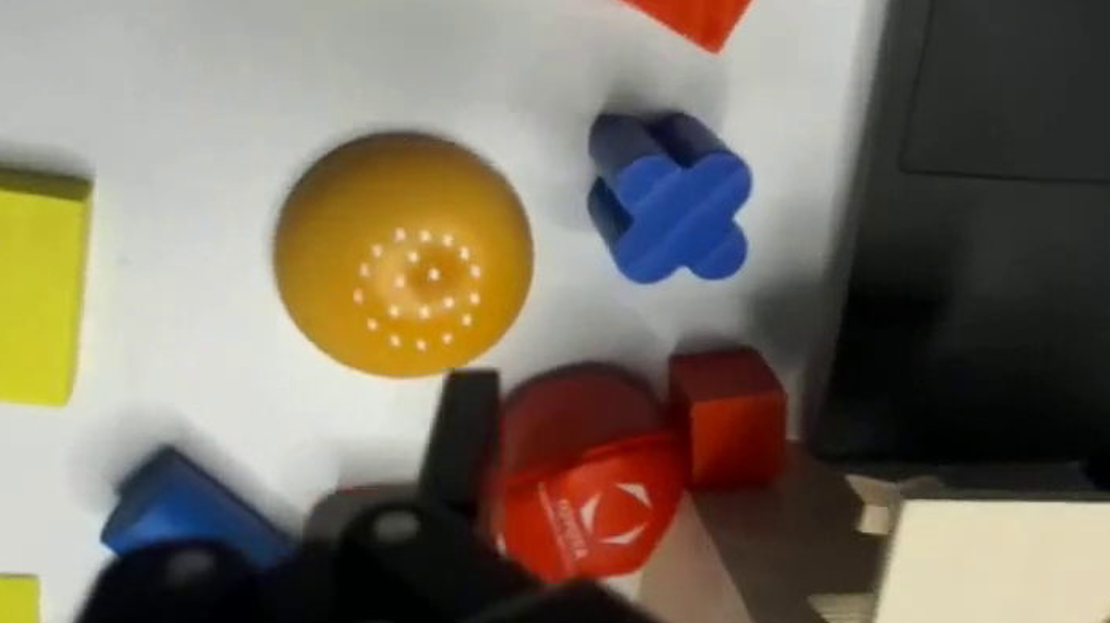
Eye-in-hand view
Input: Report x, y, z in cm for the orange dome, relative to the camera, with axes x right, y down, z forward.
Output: (-5.0, -0.8, 31.0)
